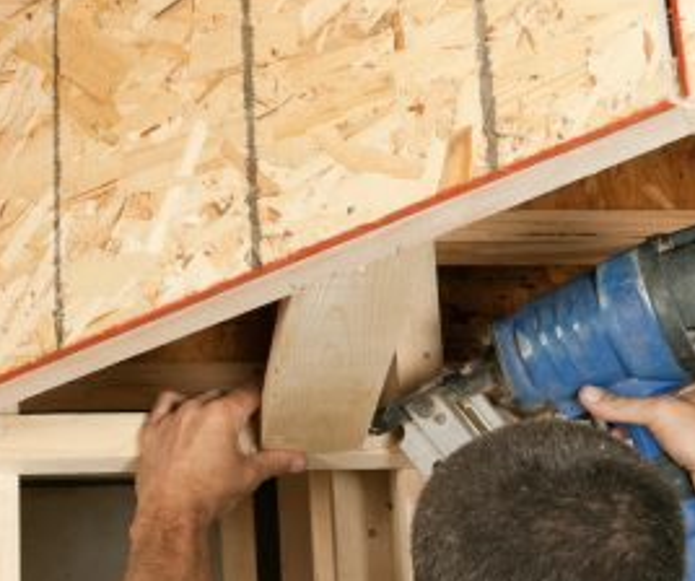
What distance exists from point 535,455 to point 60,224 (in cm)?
55

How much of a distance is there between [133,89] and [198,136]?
0.36ft

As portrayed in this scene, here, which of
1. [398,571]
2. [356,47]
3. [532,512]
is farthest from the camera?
[398,571]

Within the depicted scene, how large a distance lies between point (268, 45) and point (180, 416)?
0.51 m

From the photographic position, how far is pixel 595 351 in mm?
1509

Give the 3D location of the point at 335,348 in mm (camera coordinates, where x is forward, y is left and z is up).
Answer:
(1519, 11, -56)

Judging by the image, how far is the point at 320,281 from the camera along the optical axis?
4.57 feet

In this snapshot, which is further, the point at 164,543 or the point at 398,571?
the point at 398,571

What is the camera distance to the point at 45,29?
1565 millimetres

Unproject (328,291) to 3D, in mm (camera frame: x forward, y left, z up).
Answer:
(1422, 18, -1)

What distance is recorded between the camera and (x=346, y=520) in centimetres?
224

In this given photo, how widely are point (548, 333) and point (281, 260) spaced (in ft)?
1.10

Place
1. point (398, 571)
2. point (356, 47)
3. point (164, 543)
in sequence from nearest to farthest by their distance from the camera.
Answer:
point (356, 47), point (164, 543), point (398, 571)

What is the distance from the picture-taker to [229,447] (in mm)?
1706

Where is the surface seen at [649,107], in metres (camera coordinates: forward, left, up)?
(1.13, -0.21, 0.13)

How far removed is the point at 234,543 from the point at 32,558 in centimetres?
78

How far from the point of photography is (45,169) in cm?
151

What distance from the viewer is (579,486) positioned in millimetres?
1118

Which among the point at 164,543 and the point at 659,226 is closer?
the point at 164,543

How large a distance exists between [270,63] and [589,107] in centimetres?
32

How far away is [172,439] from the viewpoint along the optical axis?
67.2 inches

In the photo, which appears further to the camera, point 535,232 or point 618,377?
point 535,232

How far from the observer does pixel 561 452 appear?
1.15 metres
